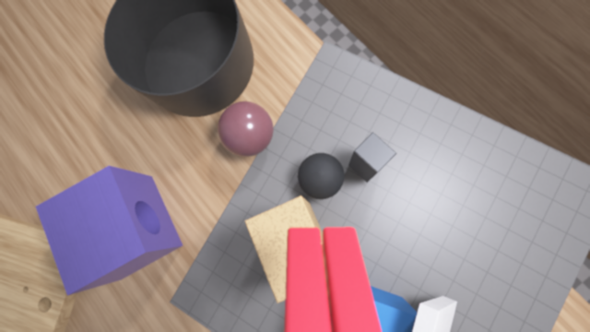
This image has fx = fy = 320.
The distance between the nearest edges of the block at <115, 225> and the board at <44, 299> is 1.1 centimeters.
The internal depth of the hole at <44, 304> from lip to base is 1.3 centimeters.
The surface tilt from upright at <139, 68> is 3°.
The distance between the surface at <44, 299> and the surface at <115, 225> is 14.0 centimeters.
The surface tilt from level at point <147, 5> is 89°.
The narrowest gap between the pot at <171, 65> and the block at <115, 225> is 6.8 centimeters.
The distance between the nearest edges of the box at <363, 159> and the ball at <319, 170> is 0.8 centimeters.
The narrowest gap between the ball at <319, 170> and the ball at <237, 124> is 3.6 centimeters.
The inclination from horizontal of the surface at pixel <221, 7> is 87°.
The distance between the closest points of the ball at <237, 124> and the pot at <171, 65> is 1.5 centimeters.
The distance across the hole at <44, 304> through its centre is 1.4 centimeters.
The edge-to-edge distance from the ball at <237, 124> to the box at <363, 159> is 7.5 centimeters.
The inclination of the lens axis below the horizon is 79°.
